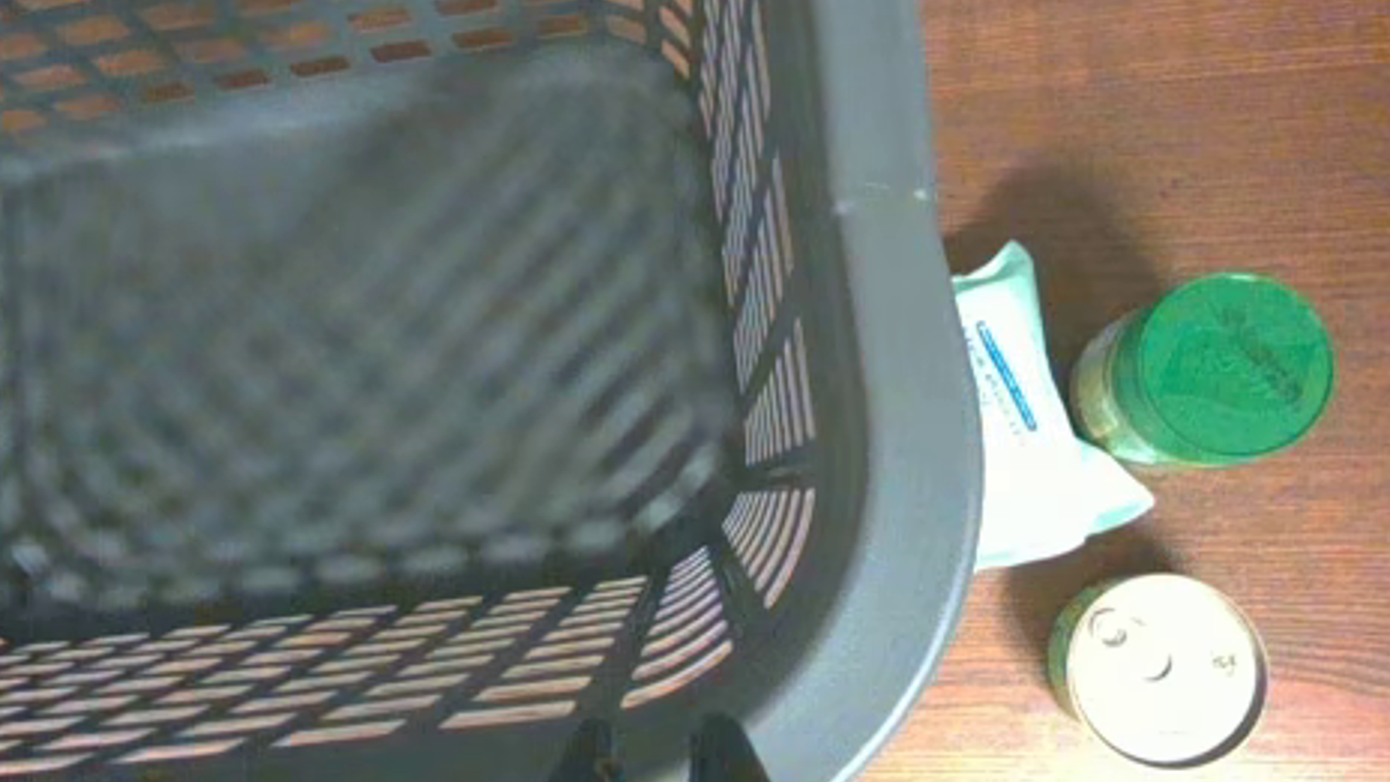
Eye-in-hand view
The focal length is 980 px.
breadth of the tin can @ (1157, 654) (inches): 3
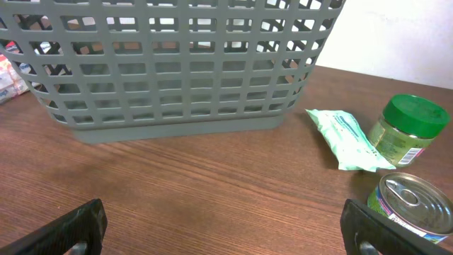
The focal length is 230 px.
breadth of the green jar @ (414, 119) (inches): 4
